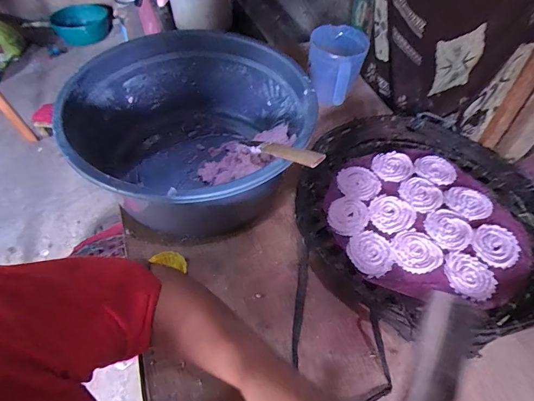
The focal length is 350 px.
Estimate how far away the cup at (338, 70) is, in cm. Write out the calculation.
Edges: (338, 25), (338, 105)
Physical span ~ 18.2 cm
Apparent span = 105 - 25 = 80 px
Distance = focal length * physical span / apparent span = 350 * 18.2 / 80 = 79.6 cm
